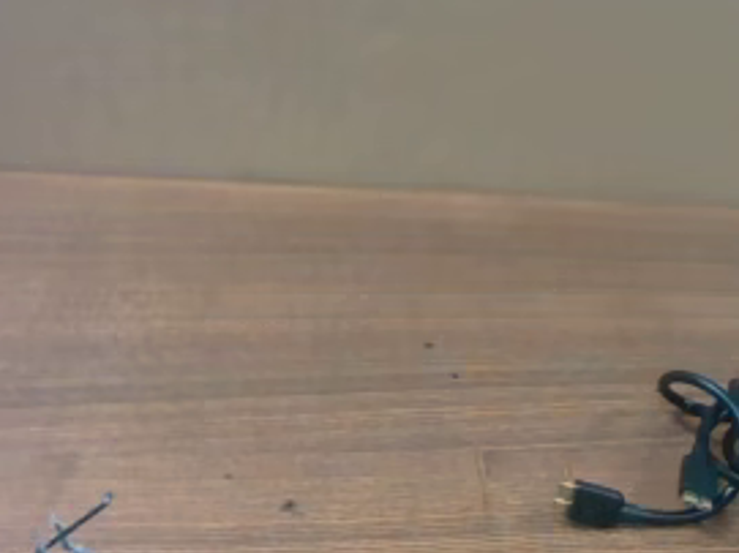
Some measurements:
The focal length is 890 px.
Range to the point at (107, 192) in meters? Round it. 0.60 m.
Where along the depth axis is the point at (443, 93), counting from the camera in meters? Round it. 0.60 m.
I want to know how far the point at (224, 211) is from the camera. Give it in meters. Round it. 0.59 m.
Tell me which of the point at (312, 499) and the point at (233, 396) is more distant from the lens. The point at (233, 396).
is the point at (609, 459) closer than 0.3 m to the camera No.
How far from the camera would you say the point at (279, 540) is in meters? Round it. 0.34 m.
